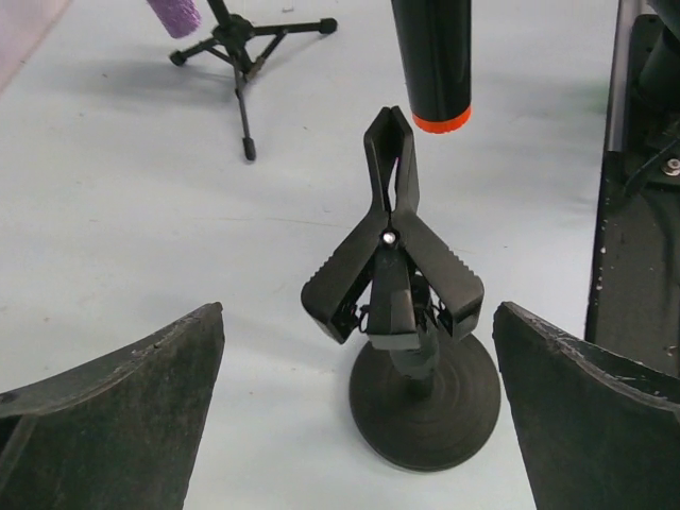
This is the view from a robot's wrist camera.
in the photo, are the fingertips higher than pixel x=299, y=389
Yes.
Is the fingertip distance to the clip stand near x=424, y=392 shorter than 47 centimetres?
Yes.
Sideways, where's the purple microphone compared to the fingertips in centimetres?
For the purple microphone: 18.4 centimetres to the left.
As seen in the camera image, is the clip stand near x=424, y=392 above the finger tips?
No.
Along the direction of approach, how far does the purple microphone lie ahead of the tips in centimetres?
39.7 centimetres or so.
